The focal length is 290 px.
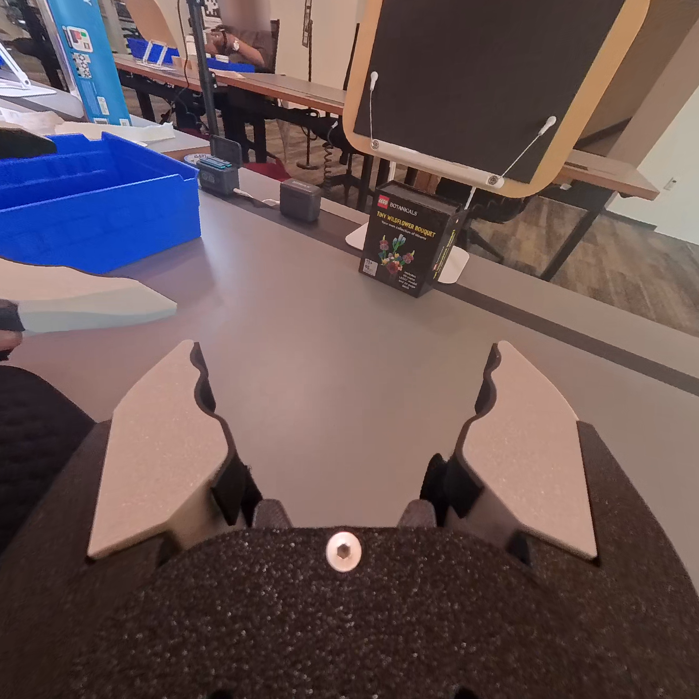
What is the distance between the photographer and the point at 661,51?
11.025 feet

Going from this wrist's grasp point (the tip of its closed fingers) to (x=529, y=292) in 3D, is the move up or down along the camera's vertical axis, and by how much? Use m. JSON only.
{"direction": "up", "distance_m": 0.098}

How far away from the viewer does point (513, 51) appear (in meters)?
0.375

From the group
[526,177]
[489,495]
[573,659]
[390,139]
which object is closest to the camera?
[573,659]

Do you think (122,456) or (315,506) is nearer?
(122,456)

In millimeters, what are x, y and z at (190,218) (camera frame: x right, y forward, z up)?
(-249, 460, 205)

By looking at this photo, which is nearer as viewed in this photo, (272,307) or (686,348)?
(272,307)

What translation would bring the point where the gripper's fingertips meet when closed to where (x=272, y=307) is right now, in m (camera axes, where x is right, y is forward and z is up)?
(-0.103, 0.256, 0.050)

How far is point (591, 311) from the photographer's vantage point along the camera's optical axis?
532 millimetres

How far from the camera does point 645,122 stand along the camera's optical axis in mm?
3373

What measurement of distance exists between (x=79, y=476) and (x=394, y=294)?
1.448 feet

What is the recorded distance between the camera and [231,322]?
0.368 m

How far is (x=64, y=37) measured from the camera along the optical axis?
522 millimetres

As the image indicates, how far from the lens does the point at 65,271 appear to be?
0.125 meters

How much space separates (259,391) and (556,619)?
0.290 metres

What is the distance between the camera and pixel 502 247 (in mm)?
2455

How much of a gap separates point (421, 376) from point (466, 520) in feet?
0.951

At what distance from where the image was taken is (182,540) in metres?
0.060

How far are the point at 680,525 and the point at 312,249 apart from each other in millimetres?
572

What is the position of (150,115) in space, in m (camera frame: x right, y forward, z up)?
(-1.725, 2.537, 2.027)

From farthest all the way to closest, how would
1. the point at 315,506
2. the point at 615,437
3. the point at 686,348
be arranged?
the point at 686,348 → the point at 615,437 → the point at 315,506

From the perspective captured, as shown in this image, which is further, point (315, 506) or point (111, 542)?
point (315, 506)

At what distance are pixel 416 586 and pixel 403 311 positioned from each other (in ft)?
1.355

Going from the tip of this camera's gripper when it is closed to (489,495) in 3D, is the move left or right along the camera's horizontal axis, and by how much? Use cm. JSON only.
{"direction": "right", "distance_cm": 3.2}

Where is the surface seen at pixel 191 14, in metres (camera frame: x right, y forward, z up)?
(-0.368, 0.681, 0.779)

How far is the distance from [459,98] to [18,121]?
0.856m

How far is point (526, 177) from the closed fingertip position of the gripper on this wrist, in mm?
445
